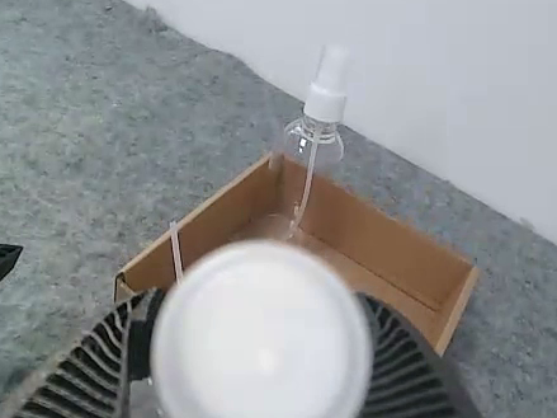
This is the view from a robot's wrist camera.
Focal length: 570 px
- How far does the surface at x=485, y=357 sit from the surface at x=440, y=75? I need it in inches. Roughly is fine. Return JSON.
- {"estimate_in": 9}
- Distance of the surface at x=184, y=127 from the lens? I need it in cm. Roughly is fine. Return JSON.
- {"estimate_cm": 47}
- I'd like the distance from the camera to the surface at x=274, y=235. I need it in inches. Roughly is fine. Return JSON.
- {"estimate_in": 16}
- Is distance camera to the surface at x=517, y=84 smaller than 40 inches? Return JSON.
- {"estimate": true}
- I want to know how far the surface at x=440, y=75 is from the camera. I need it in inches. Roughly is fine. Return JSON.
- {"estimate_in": 18}
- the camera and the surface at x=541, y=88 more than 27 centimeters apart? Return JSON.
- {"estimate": true}
